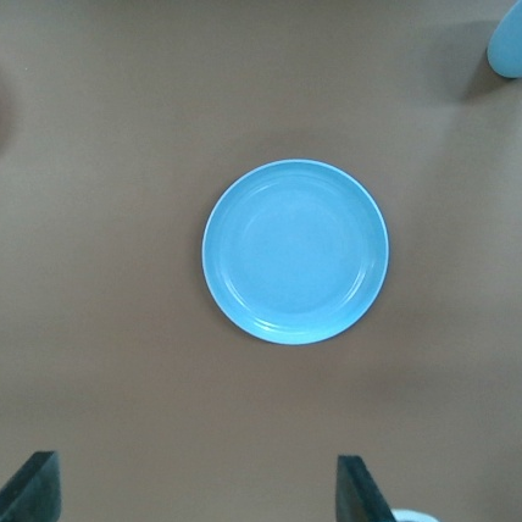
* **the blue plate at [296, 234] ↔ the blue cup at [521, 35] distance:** 0.271 metres.
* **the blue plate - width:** 0.201 metres.
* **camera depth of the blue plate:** 0.523 metres.
